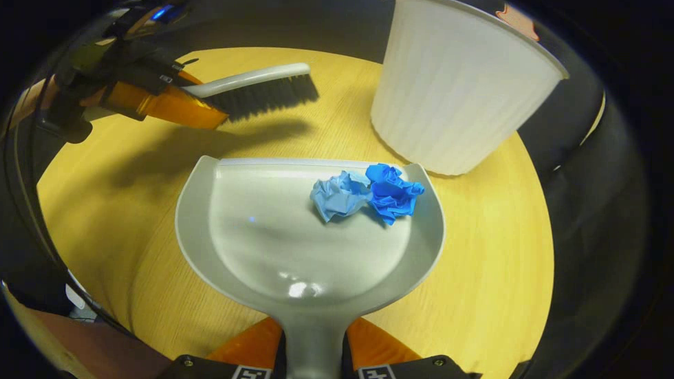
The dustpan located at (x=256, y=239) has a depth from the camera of 6 inches.
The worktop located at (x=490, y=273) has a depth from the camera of 8 inches.
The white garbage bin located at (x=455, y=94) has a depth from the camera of 6 inches.
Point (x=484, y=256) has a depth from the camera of 8 inches.
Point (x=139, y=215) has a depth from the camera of 7 inches.
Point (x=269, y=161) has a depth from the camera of 8 inches.
